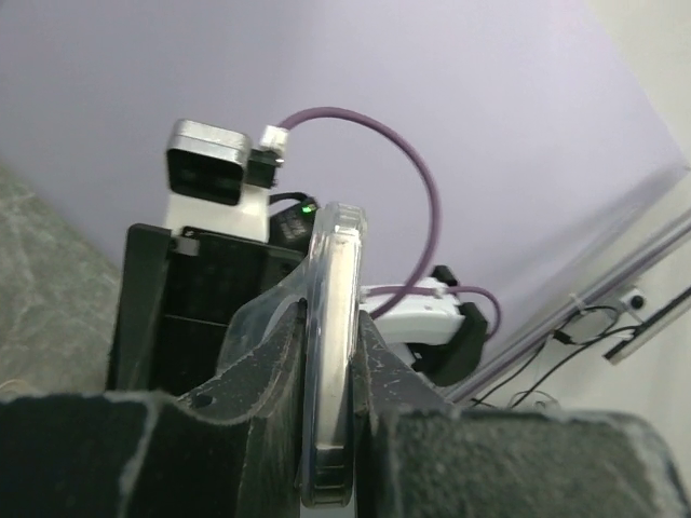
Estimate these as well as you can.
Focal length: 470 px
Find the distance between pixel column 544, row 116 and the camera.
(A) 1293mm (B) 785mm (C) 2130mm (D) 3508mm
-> (B)
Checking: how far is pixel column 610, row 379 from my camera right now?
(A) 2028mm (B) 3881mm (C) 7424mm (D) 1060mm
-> (D)
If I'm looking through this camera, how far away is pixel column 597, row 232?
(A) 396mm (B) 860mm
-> (B)
